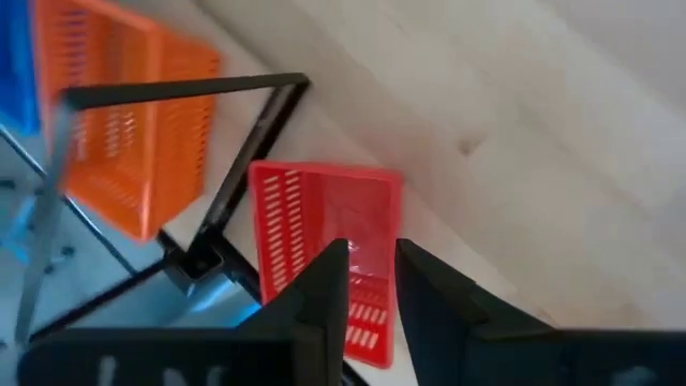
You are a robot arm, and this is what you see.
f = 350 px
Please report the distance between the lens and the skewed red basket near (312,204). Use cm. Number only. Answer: 30.2
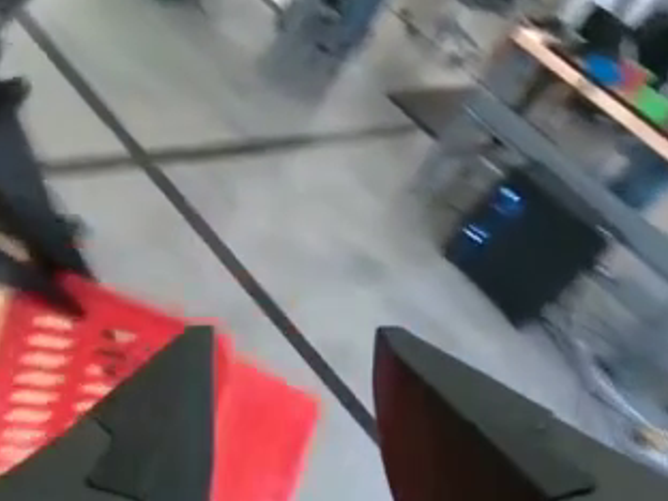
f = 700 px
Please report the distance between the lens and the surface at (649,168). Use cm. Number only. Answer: 287.5
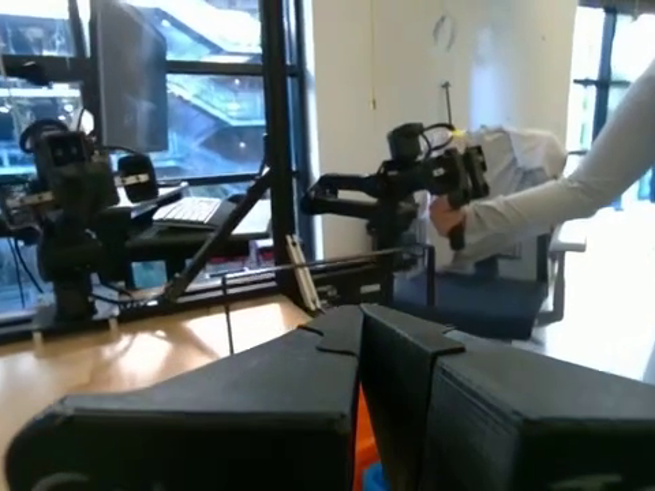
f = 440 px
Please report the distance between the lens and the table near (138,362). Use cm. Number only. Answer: 58.0
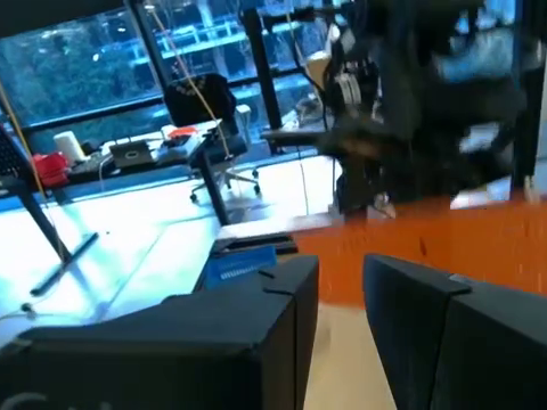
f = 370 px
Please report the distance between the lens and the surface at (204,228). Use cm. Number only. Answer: 291.4
